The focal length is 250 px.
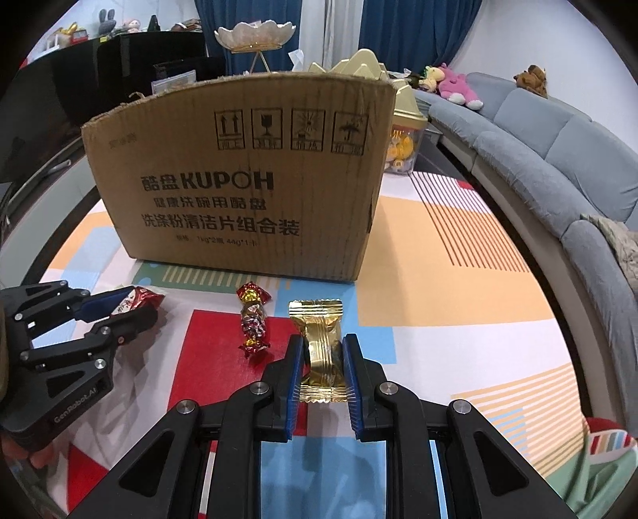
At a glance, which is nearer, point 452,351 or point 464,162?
point 452,351

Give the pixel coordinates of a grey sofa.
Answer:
[538,159]

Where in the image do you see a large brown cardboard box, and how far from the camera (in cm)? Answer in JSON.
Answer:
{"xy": [247, 179], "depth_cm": 13.3}

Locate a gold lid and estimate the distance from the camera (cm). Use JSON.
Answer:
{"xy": [407, 109], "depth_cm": 27.8}

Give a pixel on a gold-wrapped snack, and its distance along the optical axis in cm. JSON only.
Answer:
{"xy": [321, 343], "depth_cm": 12.0}

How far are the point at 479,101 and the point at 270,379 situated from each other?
7.873 feet

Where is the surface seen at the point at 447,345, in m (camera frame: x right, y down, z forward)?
(0.099, 0.055, 0.171)

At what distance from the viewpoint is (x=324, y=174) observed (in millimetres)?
128

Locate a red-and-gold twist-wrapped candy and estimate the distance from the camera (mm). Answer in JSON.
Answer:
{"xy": [253, 321], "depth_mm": 156}

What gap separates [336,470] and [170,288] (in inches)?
7.65

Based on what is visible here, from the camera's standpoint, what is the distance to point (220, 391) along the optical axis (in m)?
0.140

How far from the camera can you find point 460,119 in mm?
1037

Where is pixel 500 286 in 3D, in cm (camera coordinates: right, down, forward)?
(19.2, 1.2, 21.5)

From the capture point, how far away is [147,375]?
0.137 metres

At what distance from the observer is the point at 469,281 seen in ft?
0.711

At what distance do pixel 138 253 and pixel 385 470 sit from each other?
274 millimetres

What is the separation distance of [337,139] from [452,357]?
0.170 m

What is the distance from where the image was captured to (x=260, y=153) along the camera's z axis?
0.120 meters

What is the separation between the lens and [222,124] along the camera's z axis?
0.106 meters

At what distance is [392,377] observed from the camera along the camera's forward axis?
0.154m

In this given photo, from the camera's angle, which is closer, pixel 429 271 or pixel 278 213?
pixel 278 213

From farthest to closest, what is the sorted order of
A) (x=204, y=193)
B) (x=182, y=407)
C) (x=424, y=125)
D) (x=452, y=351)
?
(x=424, y=125) → (x=452, y=351) → (x=204, y=193) → (x=182, y=407)
